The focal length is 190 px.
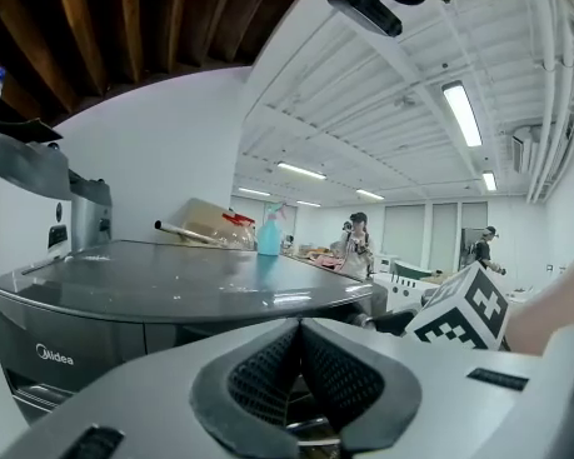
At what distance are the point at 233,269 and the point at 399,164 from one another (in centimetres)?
410.4

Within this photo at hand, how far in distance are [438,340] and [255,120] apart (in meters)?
2.890

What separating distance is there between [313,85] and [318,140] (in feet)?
3.736

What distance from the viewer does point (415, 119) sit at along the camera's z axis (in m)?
1.970

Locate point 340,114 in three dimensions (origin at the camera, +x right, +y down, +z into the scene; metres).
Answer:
(0.729, -1.601, 2.307)

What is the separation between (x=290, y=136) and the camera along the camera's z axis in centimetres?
308.7

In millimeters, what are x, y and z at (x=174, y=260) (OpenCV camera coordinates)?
(-245, 68, 380)

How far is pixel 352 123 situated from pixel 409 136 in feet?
3.113

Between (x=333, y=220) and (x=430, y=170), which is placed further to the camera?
(x=333, y=220)

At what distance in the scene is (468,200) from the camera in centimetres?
374.5

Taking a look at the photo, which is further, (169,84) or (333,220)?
(333,220)

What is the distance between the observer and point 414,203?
4366 millimetres

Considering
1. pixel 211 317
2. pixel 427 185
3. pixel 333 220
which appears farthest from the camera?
pixel 333 220

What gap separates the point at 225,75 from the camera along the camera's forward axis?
145.5cm

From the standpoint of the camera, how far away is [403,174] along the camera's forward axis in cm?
380.8

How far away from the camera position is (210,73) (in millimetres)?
1360

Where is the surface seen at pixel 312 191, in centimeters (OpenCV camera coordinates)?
(75.6, -114.8, 564.6)

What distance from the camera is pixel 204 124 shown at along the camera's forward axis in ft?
4.863

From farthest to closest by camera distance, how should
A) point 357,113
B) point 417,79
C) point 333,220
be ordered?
point 333,220 > point 357,113 > point 417,79

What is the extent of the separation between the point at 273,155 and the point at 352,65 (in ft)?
8.985

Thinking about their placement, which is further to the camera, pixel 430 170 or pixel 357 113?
pixel 430 170

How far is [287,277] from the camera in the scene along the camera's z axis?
0.373 meters

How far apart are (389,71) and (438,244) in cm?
441.6
